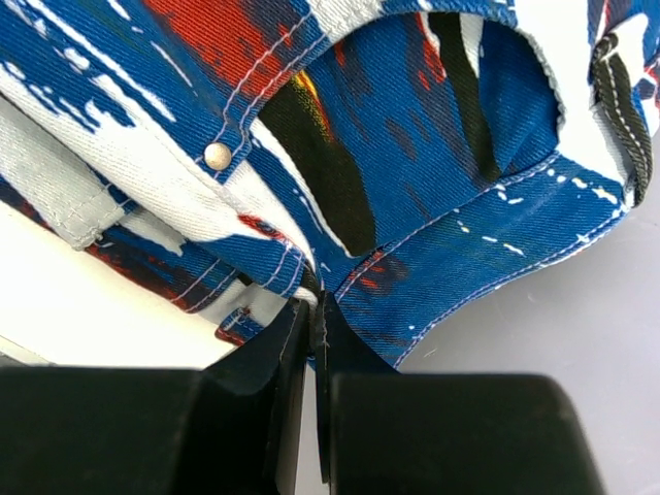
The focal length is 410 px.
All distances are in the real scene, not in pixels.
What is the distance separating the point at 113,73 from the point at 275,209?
0.054 meters

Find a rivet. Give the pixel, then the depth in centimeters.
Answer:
(218, 155), 10.6 centimeters

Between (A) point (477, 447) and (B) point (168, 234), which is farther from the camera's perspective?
(B) point (168, 234)

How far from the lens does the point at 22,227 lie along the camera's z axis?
134 mm

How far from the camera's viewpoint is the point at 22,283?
144 millimetres

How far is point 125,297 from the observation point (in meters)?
0.159

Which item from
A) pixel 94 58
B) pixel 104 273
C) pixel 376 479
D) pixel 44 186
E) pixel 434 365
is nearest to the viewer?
pixel 376 479

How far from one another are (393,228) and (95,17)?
0.345ft

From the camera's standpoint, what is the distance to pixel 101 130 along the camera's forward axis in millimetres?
97

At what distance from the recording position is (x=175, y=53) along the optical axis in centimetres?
9.7

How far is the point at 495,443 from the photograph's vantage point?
30 mm

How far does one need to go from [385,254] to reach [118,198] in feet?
0.304

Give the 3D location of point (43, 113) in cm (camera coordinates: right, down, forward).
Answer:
(-6.6, -3.2, 9.2)

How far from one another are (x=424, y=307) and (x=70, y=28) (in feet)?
0.448

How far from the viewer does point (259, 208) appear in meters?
0.120

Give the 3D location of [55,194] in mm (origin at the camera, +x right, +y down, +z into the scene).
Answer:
(-80, -17, 116)

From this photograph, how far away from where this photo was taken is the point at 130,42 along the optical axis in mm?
92

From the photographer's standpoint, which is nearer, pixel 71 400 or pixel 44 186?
pixel 71 400
